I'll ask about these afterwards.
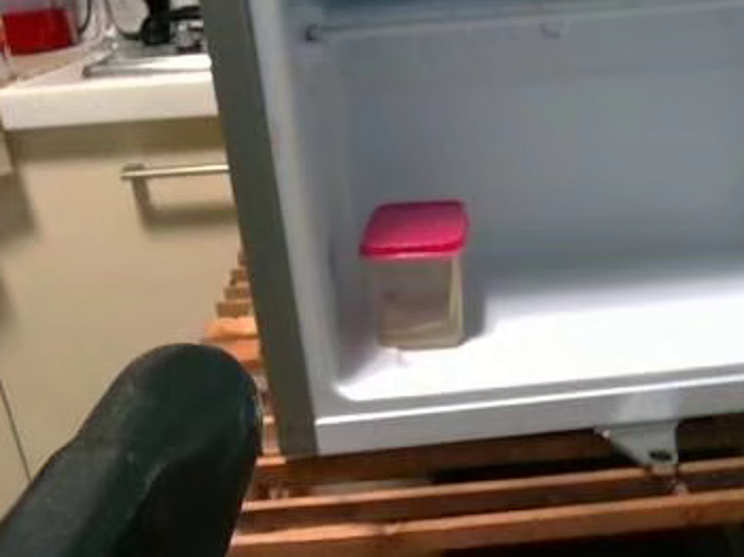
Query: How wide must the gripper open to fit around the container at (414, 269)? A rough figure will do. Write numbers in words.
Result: Fifty-four millimetres
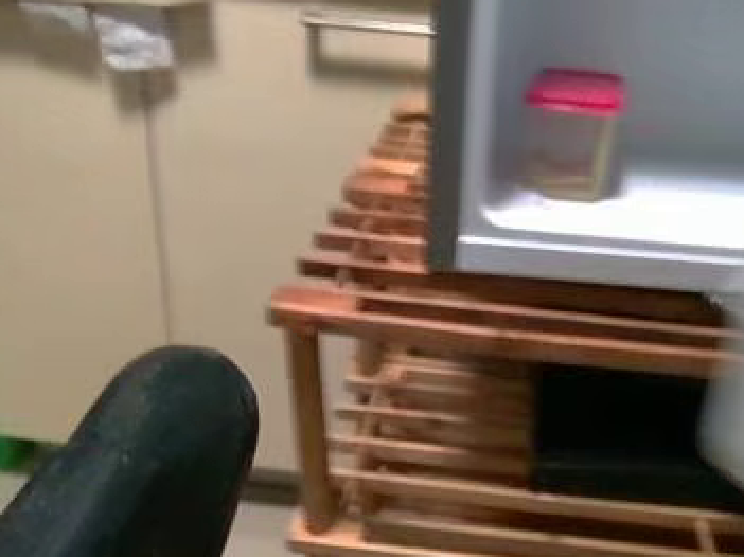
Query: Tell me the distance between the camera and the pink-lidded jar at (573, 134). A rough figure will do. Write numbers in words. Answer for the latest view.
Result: Five hundred sixty-two millimetres
